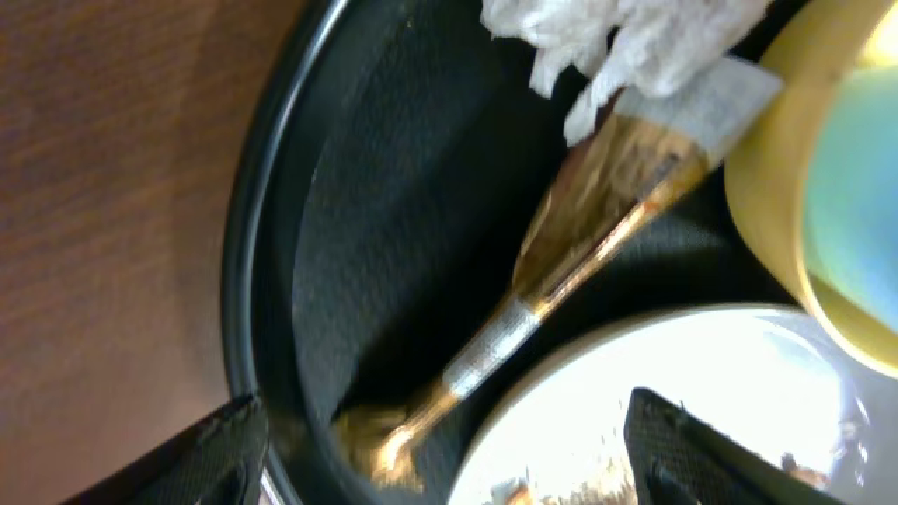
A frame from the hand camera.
Determine if the light blue cup at pixel 862,282 sits right or left of the black tray at pixel 403,152 in the picture. -> right
On the screen, which way vertically is the black tray at pixel 403,152 from the light blue cup at pixel 862,282? Up or down? -> up
